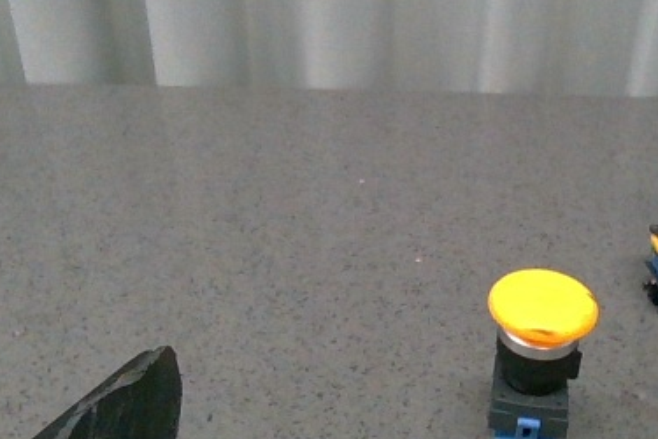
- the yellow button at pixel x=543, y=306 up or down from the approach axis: down
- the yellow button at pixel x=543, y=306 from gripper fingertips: 15.3 cm
